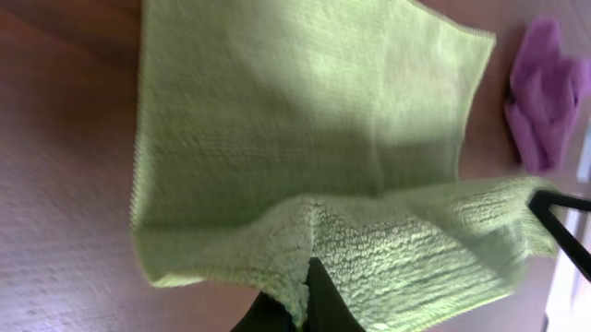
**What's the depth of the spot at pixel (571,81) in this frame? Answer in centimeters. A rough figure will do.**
about 35 cm

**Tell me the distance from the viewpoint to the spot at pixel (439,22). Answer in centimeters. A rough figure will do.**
about 26 cm

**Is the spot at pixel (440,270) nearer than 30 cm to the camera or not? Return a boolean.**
true

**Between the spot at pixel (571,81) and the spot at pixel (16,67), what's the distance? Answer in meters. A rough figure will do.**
about 0.50 m

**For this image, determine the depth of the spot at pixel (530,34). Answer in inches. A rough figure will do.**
about 15 in

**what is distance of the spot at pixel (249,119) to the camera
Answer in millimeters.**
about 166 mm

